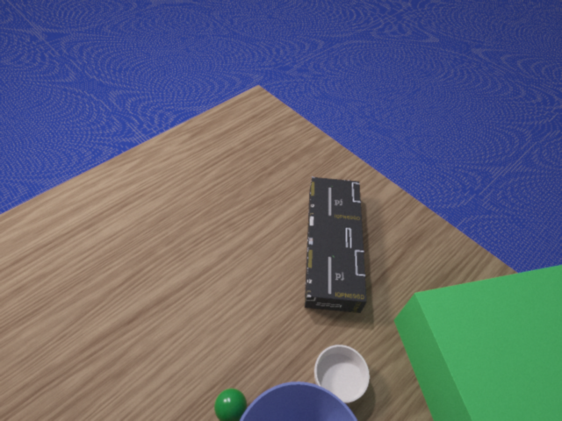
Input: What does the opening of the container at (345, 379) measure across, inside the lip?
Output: 70 millimeters.
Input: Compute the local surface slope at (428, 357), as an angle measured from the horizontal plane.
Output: 90 degrees.
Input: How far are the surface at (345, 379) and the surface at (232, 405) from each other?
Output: 164 millimeters.
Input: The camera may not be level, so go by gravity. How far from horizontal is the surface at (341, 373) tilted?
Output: 0 degrees.
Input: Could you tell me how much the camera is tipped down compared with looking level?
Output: 53 degrees.
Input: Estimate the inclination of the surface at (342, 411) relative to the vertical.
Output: 20 degrees.
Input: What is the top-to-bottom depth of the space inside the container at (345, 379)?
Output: 25 millimeters.
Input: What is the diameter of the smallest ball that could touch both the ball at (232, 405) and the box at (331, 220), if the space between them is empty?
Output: 158 millimeters.
